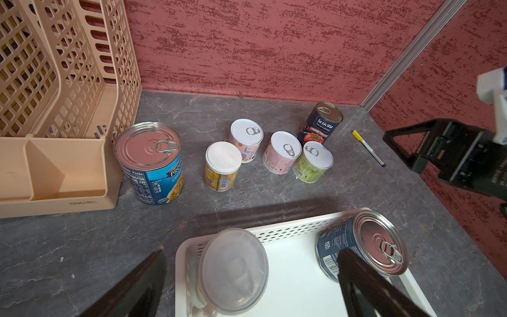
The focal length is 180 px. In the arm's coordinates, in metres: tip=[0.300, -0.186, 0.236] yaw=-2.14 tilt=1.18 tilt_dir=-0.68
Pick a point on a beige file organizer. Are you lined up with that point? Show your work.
Beige file organizer: at (71, 79)
Spot straight below the gripper: (226, 280)
Gap right in the image ≈ -0.295 m
Gap up in the image ≈ 0.280 m
Image right, in the arm's axes = (cos(yaw), sin(yaw)) = (cos(-2.14), sin(-2.14)) = (-0.539, -0.842)
Image up, in the arm's axes = (-sin(yaw), cos(yaw)) = (0.842, -0.539)
Move = gap right × image right + gap up × image up = -0.295 × (-0.539, -0.842) + 0.280 × (0.842, -0.539) = (0.395, 0.097) m
Target = tip + move = (0.300, -0.186) + (0.395, 0.097) = (0.695, -0.089) m
Length of the move = √(0.395² + 0.097²) = 0.407 m
Lined up (within 0.02 m)? 0.407 ≥ 0.02, so no
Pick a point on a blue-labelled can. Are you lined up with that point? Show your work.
Blue-labelled can: at (148, 143)
Spot straight below the gripper: (226, 280)
Gap right in the image ≈ -0.123 m
Gap up in the image ≈ 0.160 m
Image right, in the arm's axes = (cos(yaw), sin(yaw)) = (cos(-2.14), sin(-2.14)) = (-0.539, -0.842)
Image up, in the arm's axes = (-sin(yaw), cos(yaw)) = (0.842, -0.539)
Move = gap right × image right + gap up × image up = -0.123 × (-0.539, -0.842) + 0.160 × (0.842, -0.539) = (0.201, 0.017) m
Target = tip + move = (0.300, -0.186) + (0.201, 0.017) = (0.501, -0.169) m
Length of the move = √(0.201² + 0.017²) = 0.202 m
Lined up (within 0.02 m)? 0.202 ≥ 0.02, so no
